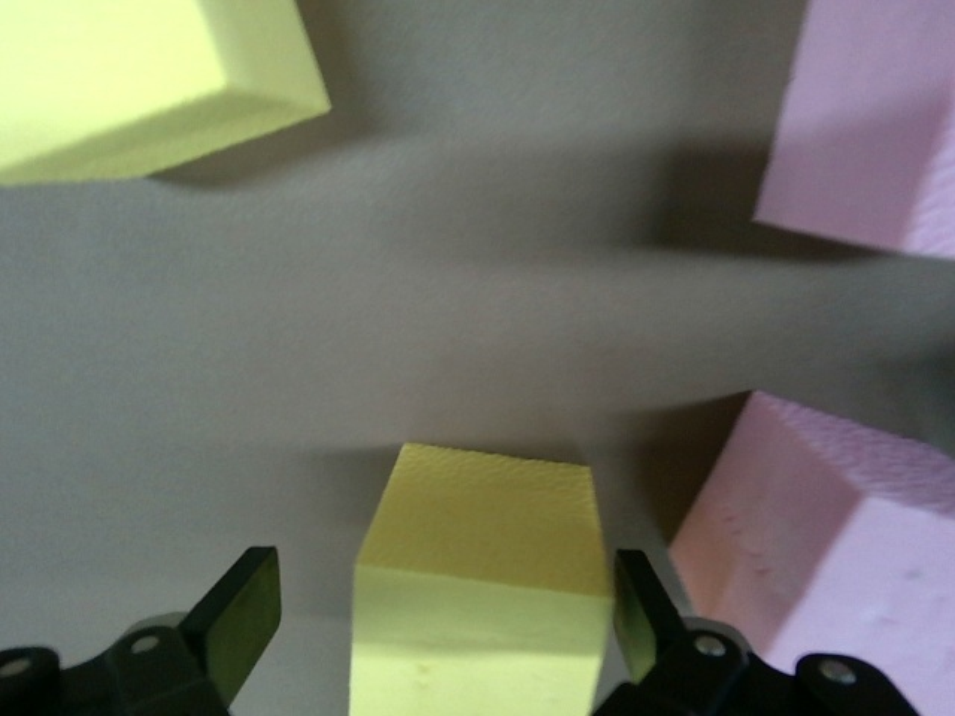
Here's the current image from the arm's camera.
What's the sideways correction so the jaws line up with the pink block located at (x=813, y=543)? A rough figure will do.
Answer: right by 0.09 meters
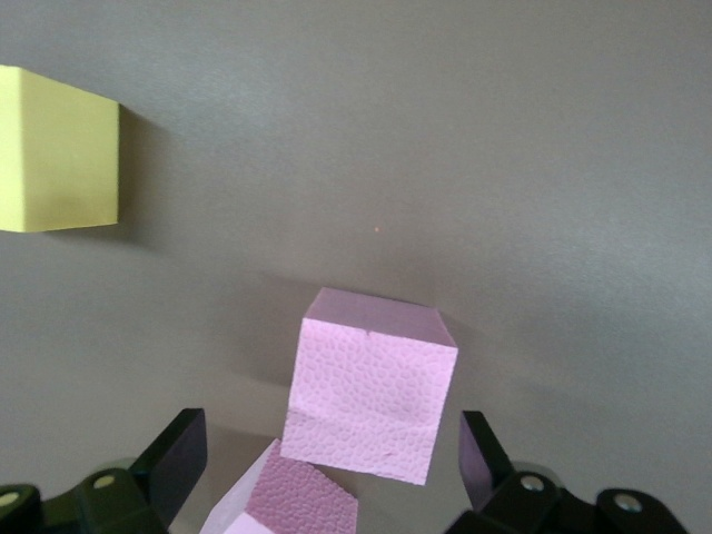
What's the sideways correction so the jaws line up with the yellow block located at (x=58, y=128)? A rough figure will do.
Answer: left by 0.12 meters
